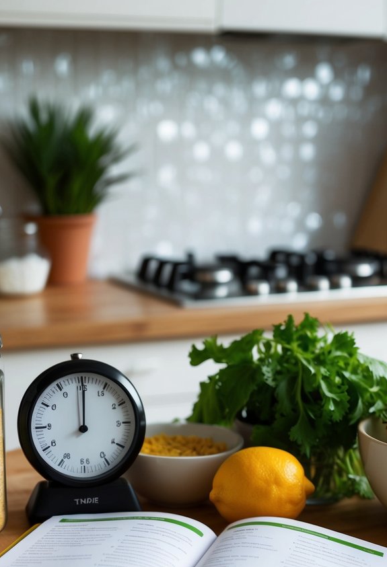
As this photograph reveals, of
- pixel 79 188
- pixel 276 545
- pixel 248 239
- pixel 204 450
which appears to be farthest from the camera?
pixel 248 239

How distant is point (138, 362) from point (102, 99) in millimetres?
914

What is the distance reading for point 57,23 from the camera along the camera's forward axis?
221 centimetres

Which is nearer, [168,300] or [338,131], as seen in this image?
[168,300]

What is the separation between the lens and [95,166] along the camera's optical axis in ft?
8.22

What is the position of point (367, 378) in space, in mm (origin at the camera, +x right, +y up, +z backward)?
(215, -117, -1106)

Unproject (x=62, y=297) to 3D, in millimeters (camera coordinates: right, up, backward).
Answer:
(-352, -38, -2401)

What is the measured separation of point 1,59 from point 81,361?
174 cm

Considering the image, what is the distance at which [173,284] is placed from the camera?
2.45m

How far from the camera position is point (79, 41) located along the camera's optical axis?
8.61ft

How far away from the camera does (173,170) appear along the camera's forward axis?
2.82 m

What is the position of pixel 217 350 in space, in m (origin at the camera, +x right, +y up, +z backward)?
(0.03, -0.09, -1.15)

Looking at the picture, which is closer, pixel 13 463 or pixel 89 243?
pixel 13 463

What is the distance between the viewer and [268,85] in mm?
2918

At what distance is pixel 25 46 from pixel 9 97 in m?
0.15

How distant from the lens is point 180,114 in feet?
9.22

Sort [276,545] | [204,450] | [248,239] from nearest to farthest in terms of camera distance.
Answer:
[276,545] → [204,450] → [248,239]

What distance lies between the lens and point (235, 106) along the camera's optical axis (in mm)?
2883

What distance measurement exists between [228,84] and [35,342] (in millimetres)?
1224

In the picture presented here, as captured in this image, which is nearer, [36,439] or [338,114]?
[36,439]

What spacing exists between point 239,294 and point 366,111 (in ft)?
3.42

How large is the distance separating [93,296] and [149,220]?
1.56 feet

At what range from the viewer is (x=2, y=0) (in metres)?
2.14
